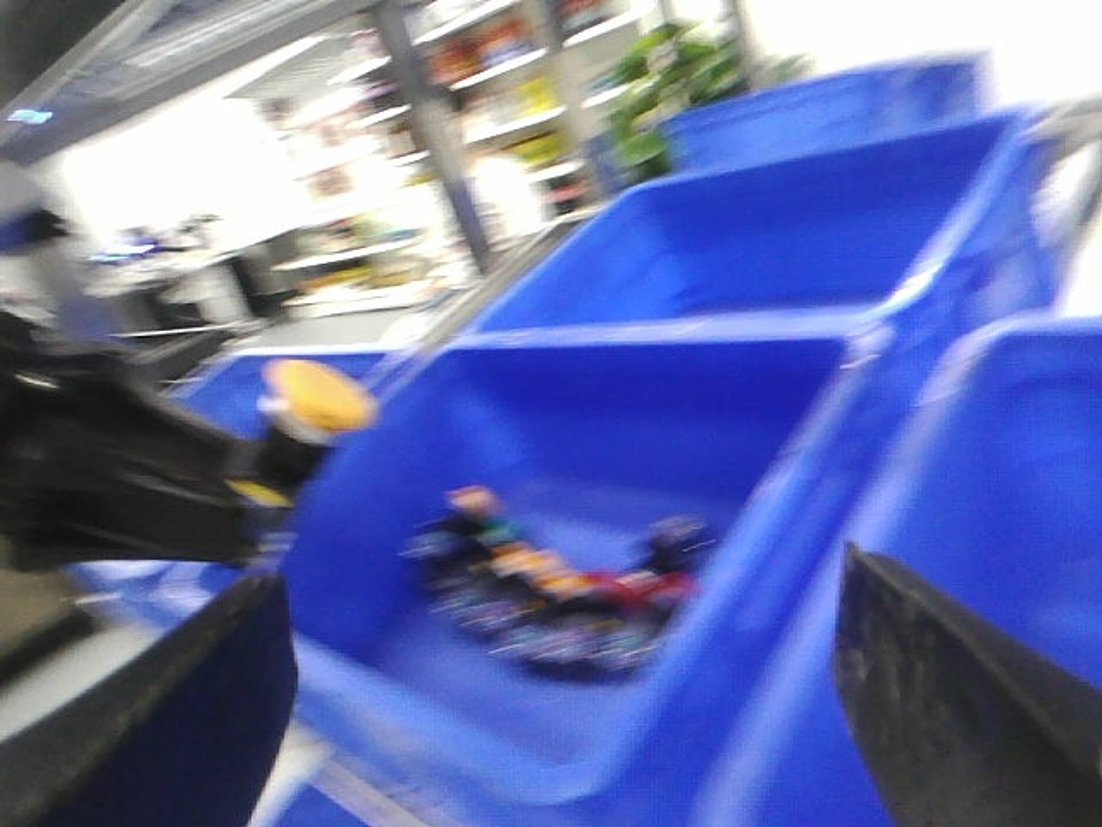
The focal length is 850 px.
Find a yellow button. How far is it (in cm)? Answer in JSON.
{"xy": [331, 404], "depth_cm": 30.5}
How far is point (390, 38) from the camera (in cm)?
135.5
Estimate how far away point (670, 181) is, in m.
0.93
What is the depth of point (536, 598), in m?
0.63
